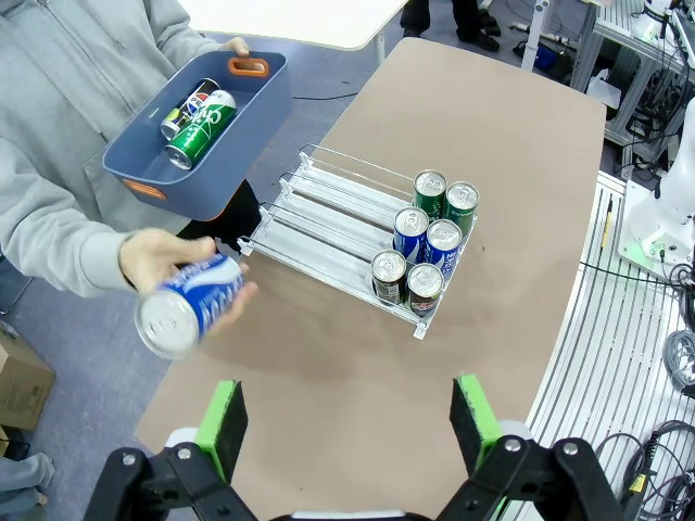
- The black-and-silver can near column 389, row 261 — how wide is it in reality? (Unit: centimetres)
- ~4.5 cm
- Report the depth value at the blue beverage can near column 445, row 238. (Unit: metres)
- ~0.550 m
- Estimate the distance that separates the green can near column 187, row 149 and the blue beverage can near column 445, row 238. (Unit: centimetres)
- ~39.1 cm
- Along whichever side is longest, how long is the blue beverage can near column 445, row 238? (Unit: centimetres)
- ~7.0 cm
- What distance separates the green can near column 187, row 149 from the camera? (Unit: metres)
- ~0.505 m
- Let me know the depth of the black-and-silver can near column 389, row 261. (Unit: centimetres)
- ~56.5 cm
